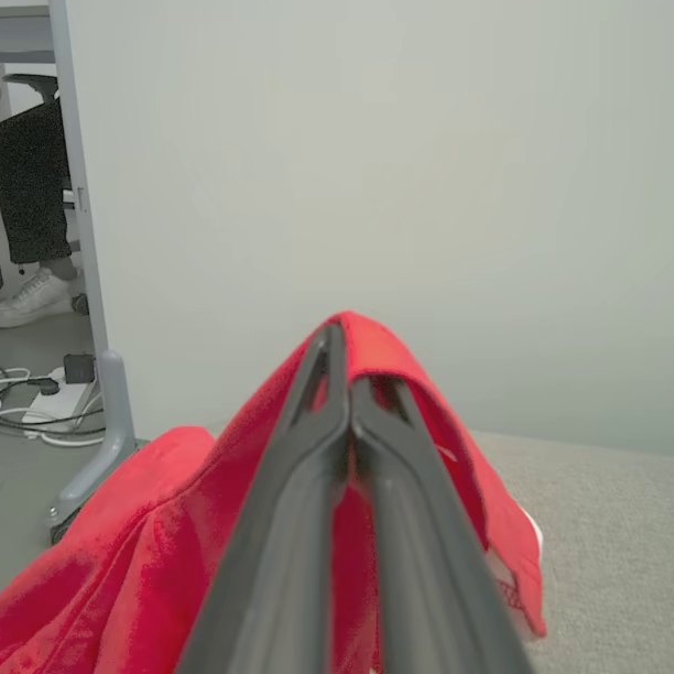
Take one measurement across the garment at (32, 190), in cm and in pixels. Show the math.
True size ≈ 42.7 cm
Edges: (22, 112), (41, 261)
Apparent size = √((41 − 22)² + (261 − 112)²) = 150 px
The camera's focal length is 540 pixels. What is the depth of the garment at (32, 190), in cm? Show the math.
Depth = focal length × true size ÷ apparent size = 540 × 42.7 ÷ 150 = 153.7 cm
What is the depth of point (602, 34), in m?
0.595
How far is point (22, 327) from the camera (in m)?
1.574
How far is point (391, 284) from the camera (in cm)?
73.8
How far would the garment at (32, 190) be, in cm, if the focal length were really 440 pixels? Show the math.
Depth = focal length × true size ÷ apparent size = 440 × 42.7 ÷ 150 = 125.3 cm
